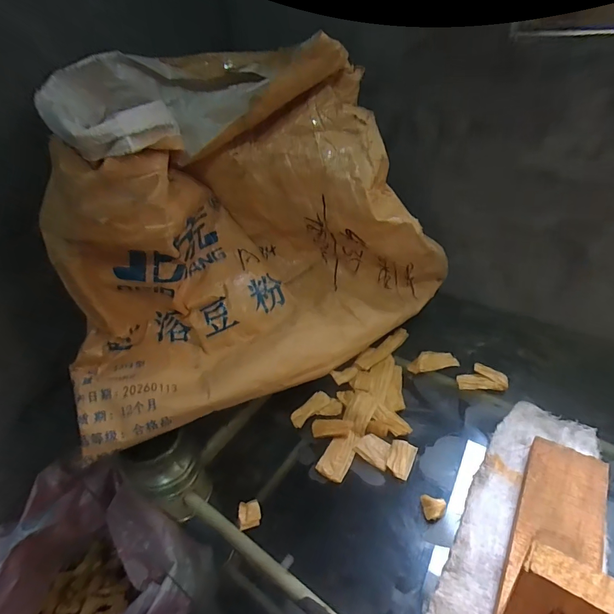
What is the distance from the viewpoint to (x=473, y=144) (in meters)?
0.467

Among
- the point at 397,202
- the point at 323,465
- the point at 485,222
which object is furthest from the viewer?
the point at 485,222

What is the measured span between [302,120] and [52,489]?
572 mm

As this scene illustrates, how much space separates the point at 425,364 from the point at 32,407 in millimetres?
518

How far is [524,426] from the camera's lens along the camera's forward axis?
400 millimetres

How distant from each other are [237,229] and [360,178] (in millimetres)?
183

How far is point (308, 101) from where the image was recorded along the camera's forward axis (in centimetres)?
44.5

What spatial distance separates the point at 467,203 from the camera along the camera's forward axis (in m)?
0.502

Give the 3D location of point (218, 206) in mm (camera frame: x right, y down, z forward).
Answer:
(-117, -133, 508)

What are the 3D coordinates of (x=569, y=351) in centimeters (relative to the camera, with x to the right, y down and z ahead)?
(33.6, 5.6, 49.1)

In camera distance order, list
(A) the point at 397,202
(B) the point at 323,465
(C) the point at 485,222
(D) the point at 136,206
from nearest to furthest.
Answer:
(D) the point at 136,206 → (B) the point at 323,465 → (A) the point at 397,202 → (C) the point at 485,222

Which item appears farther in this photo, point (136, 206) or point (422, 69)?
point (422, 69)

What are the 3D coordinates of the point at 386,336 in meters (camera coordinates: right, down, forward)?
(0.108, 0.041, 0.523)

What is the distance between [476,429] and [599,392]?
0.545 ft

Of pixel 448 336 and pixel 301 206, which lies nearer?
pixel 301 206

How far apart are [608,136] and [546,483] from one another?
0.347 metres

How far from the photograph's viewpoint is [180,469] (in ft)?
1.481

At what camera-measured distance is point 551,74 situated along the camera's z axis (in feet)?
1.288

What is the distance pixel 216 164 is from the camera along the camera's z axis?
0.479 metres

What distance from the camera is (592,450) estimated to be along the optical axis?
1.233ft

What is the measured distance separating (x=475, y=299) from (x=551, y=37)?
30.6cm

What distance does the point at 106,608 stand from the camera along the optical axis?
0.509 metres

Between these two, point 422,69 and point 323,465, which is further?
point 422,69
